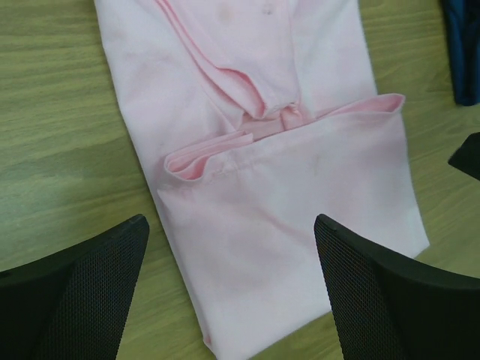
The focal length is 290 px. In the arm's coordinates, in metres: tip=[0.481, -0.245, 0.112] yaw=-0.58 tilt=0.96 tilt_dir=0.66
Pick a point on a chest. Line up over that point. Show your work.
Chest: pixel (285, 187)
Going straight down, the gripper lands at: (185, 209)
Gap right in the image ≈ 0.092 m
Gap up in the image ≈ 0.016 m
Image right, in the arm's axes = (cos(yaw), sin(yaw)) = (cos(-0.58), sin(-0.58)) = (0.836, -0.548)
Image up, in the arm's axes = (-sin(yaw), cos(yaw)) = (0.548, 0.836)
Move = gap right × image right + gap up × image up = 0.092 × (0.836, -0.548) + 0.016 × (0.548, 0.836) = (0.086, -0.037) m
New position = tip + move = (0.481, -0.245) + (0.086, -0.037) = (0.567, -0.282) m
Distance to move = √(0.086² + (-0.037)²) = 0.094 m
Already lined up (within 0.02 m)? 0.094 ≥ 0.02, so no
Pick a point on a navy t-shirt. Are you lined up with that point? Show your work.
Navy t-shirt: pixel (462, 45)
Going straight down, the gripper lands at: (185, 209)
Gap right in the image ≈ 0.340 m
Gap up in the image ≈ 0.192 m
Image right, in the arm's axes = (cos(yaw), sin(yaw)) = (cos(-0.58), sin(-0.58)) = (0.836, -0.548)
Image up, in the arm's axes = (-sin(yaw), cos(yaw)) = (0.548, 0.836)
Move = gap right × image right + gap up × image up = 0.340 × (0.836, -0.548) + 0.192 × (0.548, 0.836) = (0.389, -0.026) m
New position = tip + move = (0.481, -0.245) + (0.389, -0.026) = (0.870, -0.271) m
Distance to move = √(0.389² + (-0.026)²) = 0.390 m
Lined up (within 0.02 m)? 0.390 ≥ 0.02, so no
